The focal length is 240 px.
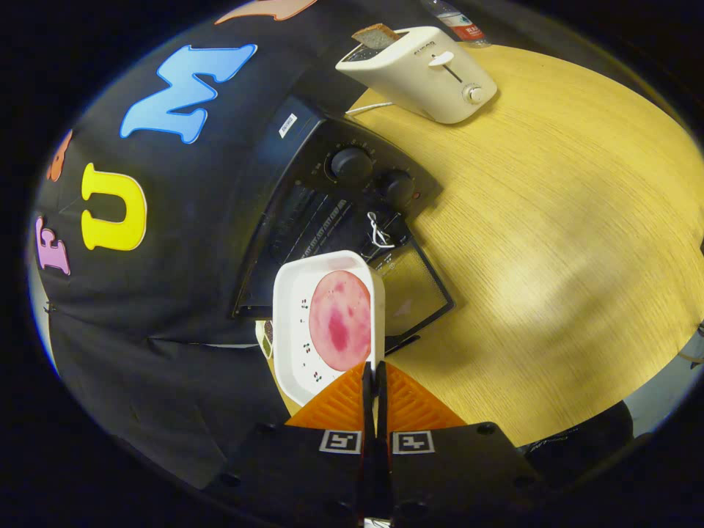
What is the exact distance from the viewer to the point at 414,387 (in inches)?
4.10

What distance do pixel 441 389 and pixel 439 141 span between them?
0.391 meters

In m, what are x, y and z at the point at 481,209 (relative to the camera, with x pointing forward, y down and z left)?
(0.233, -0.073, -0.145)

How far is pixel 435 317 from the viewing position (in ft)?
0.801

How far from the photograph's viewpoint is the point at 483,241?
227 millimetres

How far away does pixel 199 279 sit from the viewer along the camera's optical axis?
2.273 ft

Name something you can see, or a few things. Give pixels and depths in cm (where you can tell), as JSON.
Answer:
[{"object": "white toaster", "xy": [422, 73]}, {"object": "black toaster oven", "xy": [317, 212]}, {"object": "white tray", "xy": [289, 323], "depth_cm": 22.8}]

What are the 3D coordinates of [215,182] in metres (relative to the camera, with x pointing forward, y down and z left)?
(0.531, -0.252, 0.382)

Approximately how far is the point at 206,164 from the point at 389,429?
69.0cm

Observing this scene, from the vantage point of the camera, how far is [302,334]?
0.703 feet

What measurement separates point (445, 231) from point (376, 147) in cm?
14.2

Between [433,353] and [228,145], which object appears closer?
[433,353]

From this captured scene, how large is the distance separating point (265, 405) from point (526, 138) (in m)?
1.010

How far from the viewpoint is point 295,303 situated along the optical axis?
0.754 ft

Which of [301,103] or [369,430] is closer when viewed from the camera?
[369,430]

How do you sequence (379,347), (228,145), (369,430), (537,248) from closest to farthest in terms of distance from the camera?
1. (369,430)
2. (379,347)
3. (537,248)
4. (228,145)

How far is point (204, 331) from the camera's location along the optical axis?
2.491 ft

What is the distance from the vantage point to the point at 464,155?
257 millimetres
